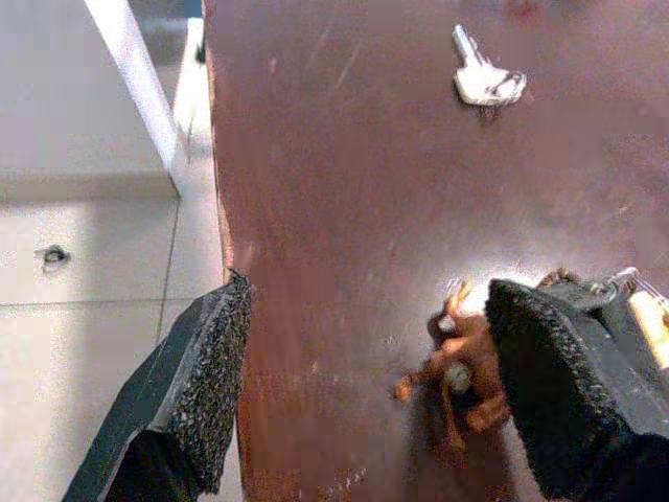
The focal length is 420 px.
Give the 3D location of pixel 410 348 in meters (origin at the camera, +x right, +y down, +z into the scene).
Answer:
(0.021, 0.029, 0.121)

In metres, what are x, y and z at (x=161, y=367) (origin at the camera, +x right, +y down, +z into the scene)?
(-0.031, 0.021, 0.074)

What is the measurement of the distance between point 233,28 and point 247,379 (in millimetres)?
159

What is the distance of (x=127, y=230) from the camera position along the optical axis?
87.5 centimetres

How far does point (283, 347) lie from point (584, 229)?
0.11 m

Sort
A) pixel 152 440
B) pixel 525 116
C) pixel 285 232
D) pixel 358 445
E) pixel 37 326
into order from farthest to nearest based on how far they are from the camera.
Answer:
pixel 37 326
pixel 525 116
pixel 285 232
pixel 358 445
pixel 152 440

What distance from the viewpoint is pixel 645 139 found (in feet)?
0.54

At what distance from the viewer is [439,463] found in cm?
10.6

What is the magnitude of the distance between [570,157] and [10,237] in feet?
3.37

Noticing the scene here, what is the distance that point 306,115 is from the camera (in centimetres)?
16.7

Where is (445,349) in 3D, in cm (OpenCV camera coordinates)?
(3.1, 2.9, 12.1)

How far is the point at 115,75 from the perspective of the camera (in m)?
0.67

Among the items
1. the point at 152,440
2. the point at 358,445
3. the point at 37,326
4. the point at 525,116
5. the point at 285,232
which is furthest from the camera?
the point at 37,326

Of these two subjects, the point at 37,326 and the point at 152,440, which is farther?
the point at 37,326

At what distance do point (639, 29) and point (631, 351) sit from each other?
7.10 inches

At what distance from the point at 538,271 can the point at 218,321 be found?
0.10m

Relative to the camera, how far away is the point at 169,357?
2.99 inches

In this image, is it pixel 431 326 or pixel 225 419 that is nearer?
pixel 225 419

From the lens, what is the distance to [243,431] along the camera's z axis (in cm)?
10.8

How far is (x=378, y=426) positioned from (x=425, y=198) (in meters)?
0.08

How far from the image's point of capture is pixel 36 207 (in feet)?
2.91

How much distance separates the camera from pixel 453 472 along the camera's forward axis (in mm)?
105

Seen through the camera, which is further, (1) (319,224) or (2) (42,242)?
(2) (42,242)
